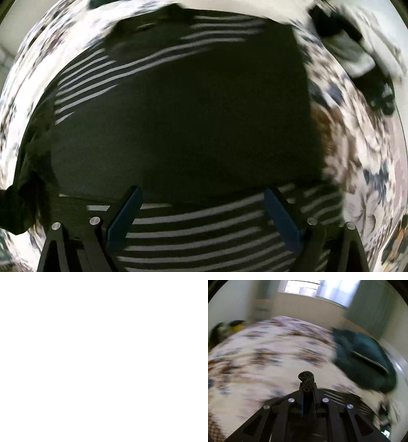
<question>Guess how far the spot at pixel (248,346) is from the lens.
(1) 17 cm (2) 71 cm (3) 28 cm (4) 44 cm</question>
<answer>4</answer>
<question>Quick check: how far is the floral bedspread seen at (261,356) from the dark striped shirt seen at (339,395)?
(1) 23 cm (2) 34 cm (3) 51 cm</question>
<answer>3</answer>
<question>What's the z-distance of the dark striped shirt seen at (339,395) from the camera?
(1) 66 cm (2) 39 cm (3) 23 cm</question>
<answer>2</answer>
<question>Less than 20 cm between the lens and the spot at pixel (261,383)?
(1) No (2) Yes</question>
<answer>1</answer>
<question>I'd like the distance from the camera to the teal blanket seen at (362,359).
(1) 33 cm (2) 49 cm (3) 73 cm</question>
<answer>2</answer>
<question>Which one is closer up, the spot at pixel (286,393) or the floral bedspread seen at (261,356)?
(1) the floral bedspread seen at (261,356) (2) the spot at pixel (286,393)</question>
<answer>2</answer>
